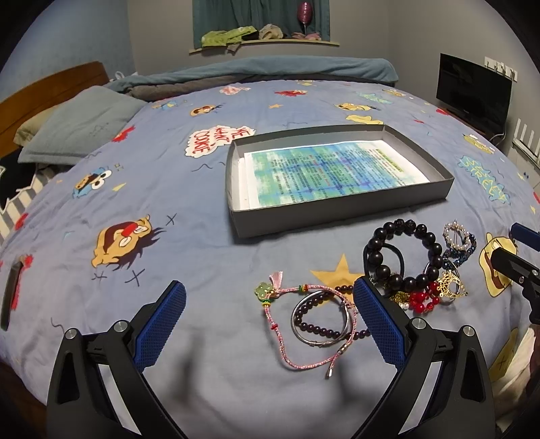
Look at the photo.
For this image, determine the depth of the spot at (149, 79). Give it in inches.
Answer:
33.8 inches.
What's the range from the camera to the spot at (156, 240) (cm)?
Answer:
21.3 centimeters.
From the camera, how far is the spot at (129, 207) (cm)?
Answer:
27.0 centimeters.
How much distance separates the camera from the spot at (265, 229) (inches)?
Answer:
8.0 inches.
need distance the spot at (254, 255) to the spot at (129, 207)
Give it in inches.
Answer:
8.9 inches.
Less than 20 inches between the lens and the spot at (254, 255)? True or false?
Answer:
True.
